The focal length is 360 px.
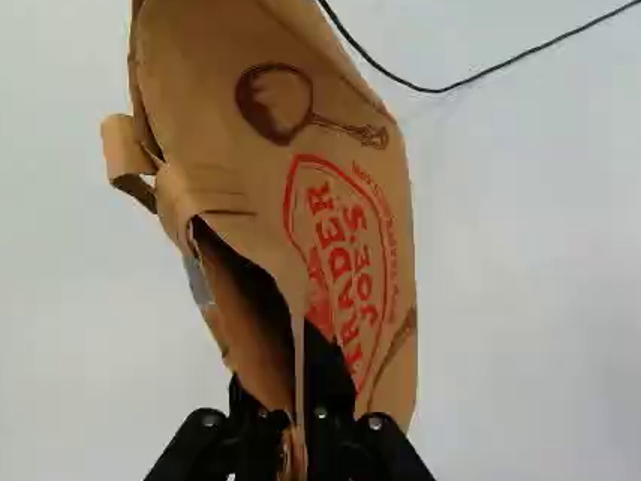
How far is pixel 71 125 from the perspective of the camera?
3.922 ft

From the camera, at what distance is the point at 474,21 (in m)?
1.160

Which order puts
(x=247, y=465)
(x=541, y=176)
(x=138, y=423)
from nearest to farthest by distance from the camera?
(x=247, y=465) < (x=138, y=423) < (x=541, y=176)

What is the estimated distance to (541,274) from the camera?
895 millimetres

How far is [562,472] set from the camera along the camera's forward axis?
75.2cm

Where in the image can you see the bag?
(307,123)

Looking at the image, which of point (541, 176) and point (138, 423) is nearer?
point (138, 423)

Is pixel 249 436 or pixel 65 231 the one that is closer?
pixel 249 436

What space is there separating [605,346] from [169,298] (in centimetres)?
106.7

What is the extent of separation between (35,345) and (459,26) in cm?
157.1

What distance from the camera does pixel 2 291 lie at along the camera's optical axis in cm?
101.6

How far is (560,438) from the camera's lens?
2.540ft

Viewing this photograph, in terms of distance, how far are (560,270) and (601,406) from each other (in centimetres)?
30.8

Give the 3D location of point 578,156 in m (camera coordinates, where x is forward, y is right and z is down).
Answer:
(0.985, 0.655, -0.212)

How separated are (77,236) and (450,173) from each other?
1.110m

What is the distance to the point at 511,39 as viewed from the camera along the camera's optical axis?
112.4cm

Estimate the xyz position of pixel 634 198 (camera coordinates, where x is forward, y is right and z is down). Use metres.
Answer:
(0.933, 0.757, -0.099)

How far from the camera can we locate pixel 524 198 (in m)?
0.964
